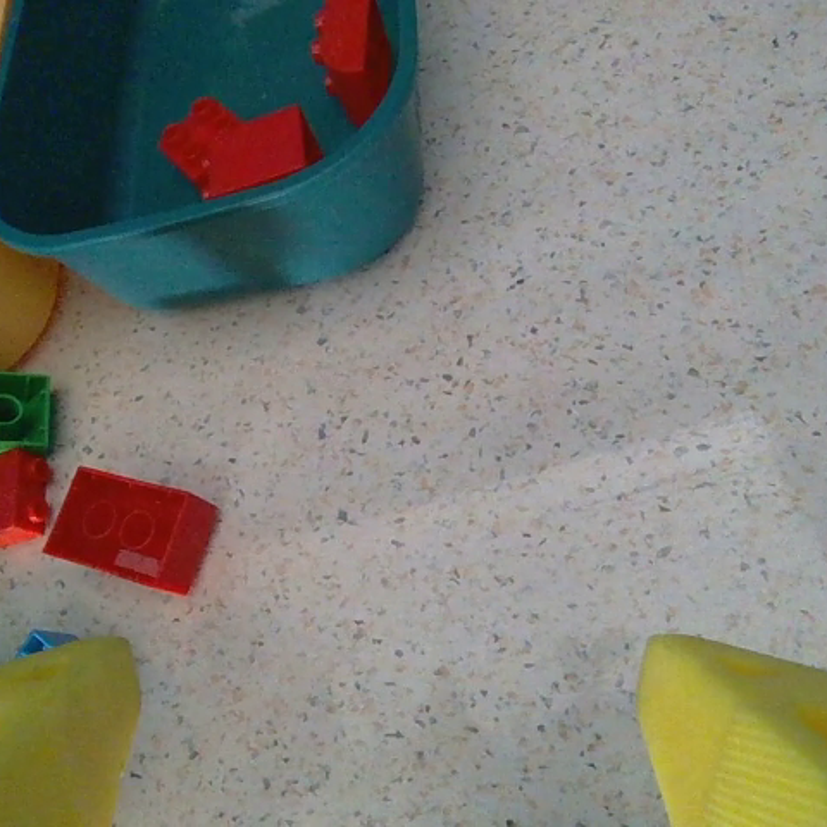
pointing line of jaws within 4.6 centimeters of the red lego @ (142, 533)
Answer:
No
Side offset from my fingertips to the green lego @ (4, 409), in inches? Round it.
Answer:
left by 6
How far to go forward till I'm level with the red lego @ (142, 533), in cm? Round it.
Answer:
11
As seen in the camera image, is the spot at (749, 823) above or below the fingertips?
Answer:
Below
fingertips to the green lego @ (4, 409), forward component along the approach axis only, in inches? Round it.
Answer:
7
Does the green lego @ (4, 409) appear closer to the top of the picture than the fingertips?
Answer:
Yes
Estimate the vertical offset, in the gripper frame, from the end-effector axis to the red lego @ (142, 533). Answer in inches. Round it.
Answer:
down by 2
